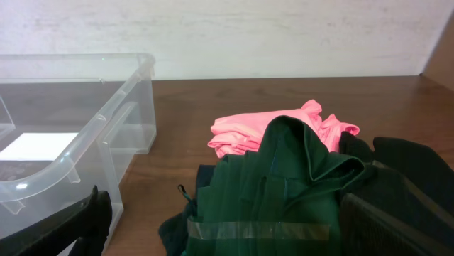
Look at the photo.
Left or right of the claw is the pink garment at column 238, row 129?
right
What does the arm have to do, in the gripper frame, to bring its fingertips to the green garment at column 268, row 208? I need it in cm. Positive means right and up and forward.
3.4, -6.4, 6.8
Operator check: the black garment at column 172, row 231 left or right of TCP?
left
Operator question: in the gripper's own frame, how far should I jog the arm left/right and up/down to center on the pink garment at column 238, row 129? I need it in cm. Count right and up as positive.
1.9, -7.8
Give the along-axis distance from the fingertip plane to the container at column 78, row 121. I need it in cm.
30.9
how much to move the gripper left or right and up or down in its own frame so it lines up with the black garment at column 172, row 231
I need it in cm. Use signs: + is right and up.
-5.8, -13.7
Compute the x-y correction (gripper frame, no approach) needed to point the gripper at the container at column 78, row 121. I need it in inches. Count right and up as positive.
-10.6, -3.6
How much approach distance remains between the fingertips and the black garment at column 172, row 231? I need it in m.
0.109
